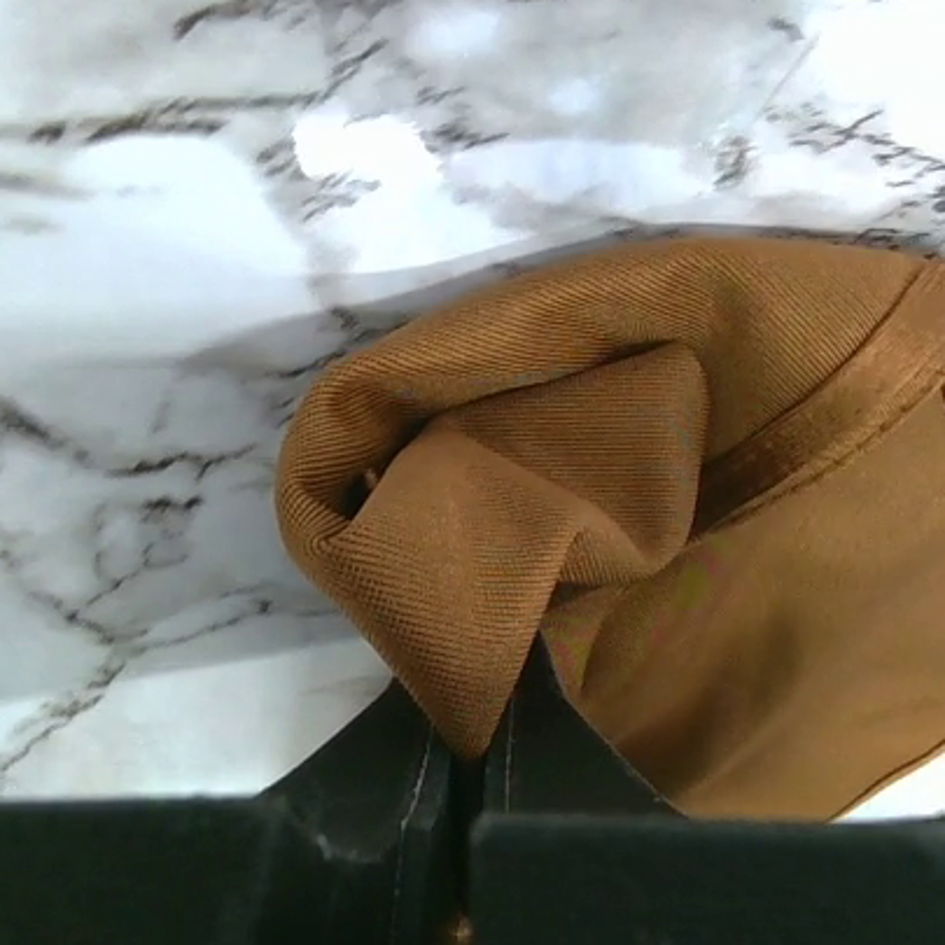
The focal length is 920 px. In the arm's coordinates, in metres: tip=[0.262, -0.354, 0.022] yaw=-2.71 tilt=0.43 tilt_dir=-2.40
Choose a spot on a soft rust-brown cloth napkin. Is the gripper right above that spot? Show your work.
Soft rust-brown cloth napkin: pixel (724, 467)
Where the gripper would land: (469, 607)
Error right in the picture ≈ 0.042 m
Error up in the picture ≈ 0.021 m
Picture right, in the arm's axes = (cos(yaw), sin(yaw)) = (cos(-2.71), sin(-2.71)) = (-0.908, -0.418)
Picture up, in the arm's axes = (-sin(yaw), cos(yaw)) = (0.418, -0.908)
Move = error right × picture right + error up × picture up = 0.042 × (-0.908, -0.418) + 0.021 × (0.418, -0.908) = (-0.029, -0.037) m
Target = tip + move = (0.262, -0.354) + (-0.029, -0.037) = (0.233, -0.391) m
Distance to move = √((-0.029)² + (-0.037)²) = 0.047 m
Lined up (within 0.02 m)? 0.047 ≥ 0.02, so no
